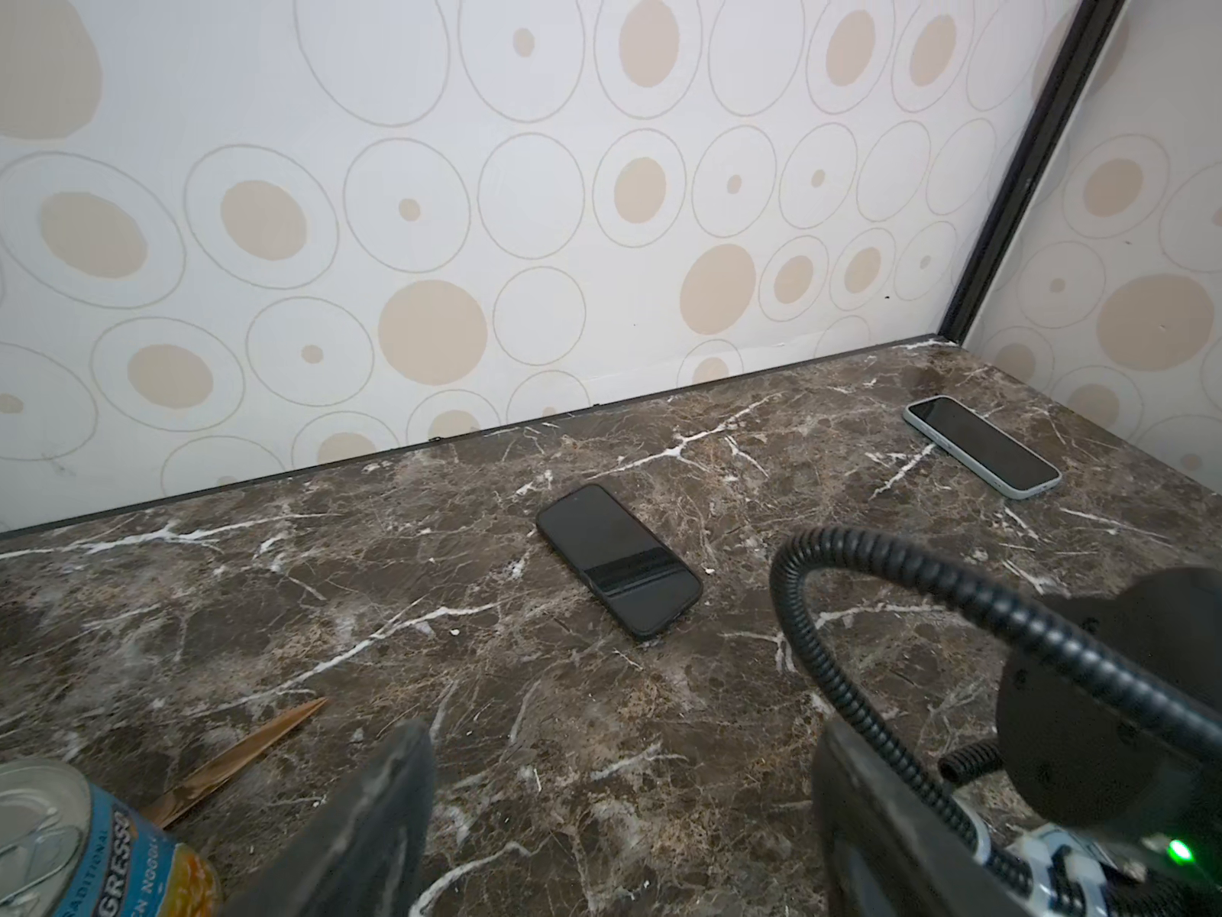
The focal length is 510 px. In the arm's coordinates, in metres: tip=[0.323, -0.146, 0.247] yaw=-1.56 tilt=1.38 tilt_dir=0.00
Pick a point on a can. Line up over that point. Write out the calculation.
Can: pixel (19, 842)
Where the gripper would land: below the picture
Error right in the picture: about -0.219 m
Error up in the picture: about 0.028 m
Picture right, in the arm's axes = (cos(yaw), sin(yaw)) = (cos(-1.56), sin(-1.56)) = (0.011, -1.000)
Picture up, in the arm's axes = (-sin(yaw), cos(yaw)) = (1.000, 0.011)
Move = error right * picture right + error up * picture up = -0.219 * (0.011, -1.000) + 0.028 * (1.000, 0.011) = (0.026, 0.219) m
Target = tip + move = (0.323, -0.146) + (0.026, 0.219) = (0.349, 0.073) m
Distance to move = sqrt(0.026^2 + 0.219^2) = 0.221 m
Lined up before moving (within 0.02 m)? 0.221 >= 0.02, so no
